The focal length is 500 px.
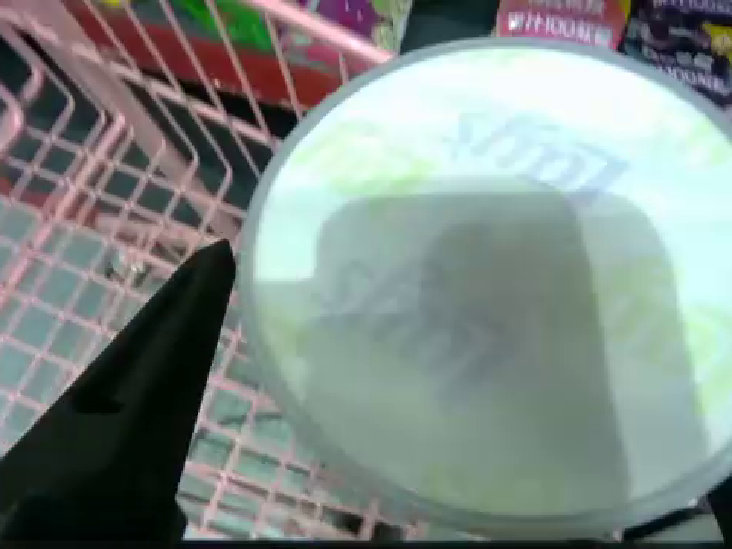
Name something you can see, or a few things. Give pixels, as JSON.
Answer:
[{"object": "white lid", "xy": [525, 275]}]

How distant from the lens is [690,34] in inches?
17.84

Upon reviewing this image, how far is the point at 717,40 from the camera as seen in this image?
1.473 feet

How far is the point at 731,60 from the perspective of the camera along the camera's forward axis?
1.450 ft

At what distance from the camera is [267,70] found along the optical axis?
44.5 centimetres

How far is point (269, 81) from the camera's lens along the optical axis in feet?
1.474
